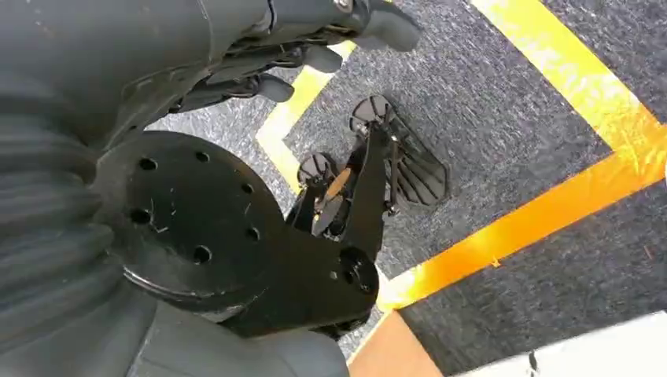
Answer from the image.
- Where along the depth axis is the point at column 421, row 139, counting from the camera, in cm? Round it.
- It's roughly 48 cm from the lens.
